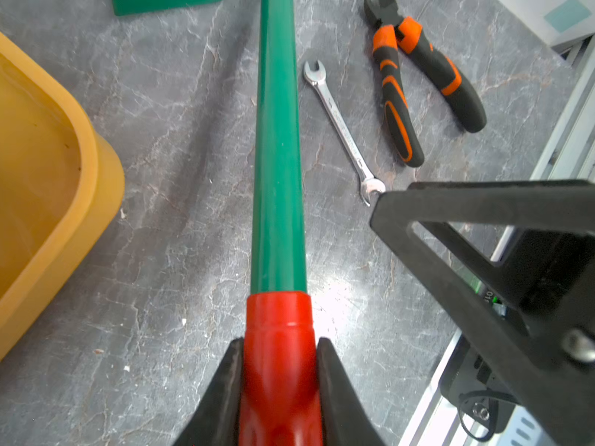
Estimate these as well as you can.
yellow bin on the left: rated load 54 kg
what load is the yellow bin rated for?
The yellow bin is rated for 54 kg.
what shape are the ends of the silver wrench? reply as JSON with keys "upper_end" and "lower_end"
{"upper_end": "open U-shaped jaw", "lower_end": "closed ring"}
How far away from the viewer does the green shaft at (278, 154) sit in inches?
4.2
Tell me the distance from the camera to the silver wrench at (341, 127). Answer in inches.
9.1
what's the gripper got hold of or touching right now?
It's holding the red end of a long green handle.
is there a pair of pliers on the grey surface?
yes, there is
